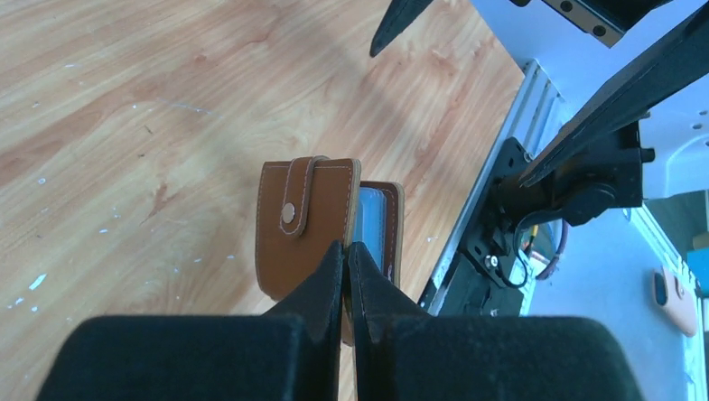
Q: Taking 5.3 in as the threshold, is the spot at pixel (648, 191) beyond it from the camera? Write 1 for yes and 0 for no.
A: 1
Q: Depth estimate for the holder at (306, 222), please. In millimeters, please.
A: That's 160 mm.
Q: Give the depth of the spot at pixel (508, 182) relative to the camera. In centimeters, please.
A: It's about 42.2 cm away.
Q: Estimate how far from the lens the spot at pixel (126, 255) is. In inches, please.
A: I'd estimate 8.7 in.
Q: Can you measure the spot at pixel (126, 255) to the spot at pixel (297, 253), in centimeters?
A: Just about 12.4 cm.
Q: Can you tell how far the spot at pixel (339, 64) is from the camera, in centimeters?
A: Roughly 36.4 cm.
